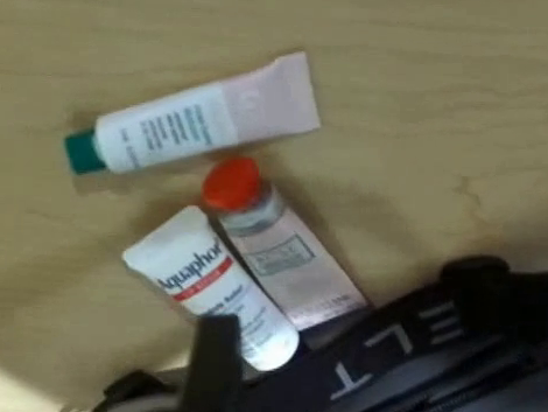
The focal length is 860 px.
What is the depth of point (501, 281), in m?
0.273
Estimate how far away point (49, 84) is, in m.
0.229
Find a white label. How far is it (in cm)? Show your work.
Location: (175, 127)
Edges: (95, 146), (229, 112)
Apparent span = √((229 - 95)² + (146 - 112)²) = 138 px
Physical span ≈ 3.7 cm
Distance from the camera = focal length · physical span / apparent span = 860 · 3.7 / 138 = 23.1 cm
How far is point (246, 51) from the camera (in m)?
0.227
